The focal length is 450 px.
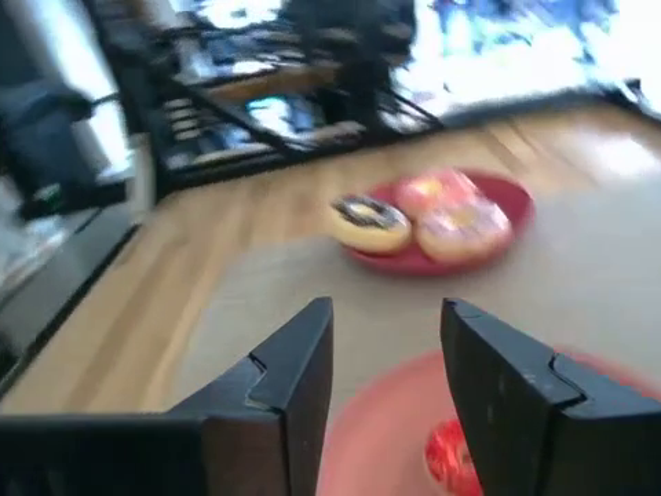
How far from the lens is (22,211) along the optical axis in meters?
0.795

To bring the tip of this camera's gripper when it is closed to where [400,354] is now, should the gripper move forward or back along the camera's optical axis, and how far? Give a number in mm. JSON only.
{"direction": "forward", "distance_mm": 217}

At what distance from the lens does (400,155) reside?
2.238 ft

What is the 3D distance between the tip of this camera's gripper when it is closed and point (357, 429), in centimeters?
16.9

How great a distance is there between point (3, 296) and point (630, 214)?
2.360ft

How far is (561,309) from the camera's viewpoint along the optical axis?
0.324 m

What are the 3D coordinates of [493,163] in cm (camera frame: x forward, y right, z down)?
(57.9, 21.6, -11.2)

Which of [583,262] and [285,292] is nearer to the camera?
[583,262]

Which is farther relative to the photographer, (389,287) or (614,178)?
(614,178)

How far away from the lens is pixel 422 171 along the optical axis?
2.008 ft

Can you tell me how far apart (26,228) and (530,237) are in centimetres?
79.6

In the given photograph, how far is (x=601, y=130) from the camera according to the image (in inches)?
23.13

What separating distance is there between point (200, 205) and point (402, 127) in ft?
1.120

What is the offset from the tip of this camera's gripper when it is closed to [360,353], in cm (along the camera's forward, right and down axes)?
(22.9, 0.7, 6.1)

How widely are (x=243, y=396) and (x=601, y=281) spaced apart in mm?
356

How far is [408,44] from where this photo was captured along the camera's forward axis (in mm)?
523

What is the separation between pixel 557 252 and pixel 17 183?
827 millimetres

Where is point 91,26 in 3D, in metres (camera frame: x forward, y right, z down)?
(0.642, -0.335, -0.311)

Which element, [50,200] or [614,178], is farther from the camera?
[50,200]

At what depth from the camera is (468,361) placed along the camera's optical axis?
86 millimetres

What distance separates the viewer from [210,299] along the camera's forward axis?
453 mm

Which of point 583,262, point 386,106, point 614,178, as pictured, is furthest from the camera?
point 386,106

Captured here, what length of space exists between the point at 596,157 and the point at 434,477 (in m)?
0.466

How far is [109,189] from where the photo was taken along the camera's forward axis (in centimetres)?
79.5

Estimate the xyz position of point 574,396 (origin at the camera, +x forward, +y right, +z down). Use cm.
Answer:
(5.9, 3.4, 2.0)

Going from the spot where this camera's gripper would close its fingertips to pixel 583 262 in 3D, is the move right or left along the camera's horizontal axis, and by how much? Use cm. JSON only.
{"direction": "right", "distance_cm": 19.6}

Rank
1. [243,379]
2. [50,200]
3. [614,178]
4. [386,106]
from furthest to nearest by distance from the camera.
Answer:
1. [50,200]
2. [386,106]
3. [614,178]
4. [243,379]
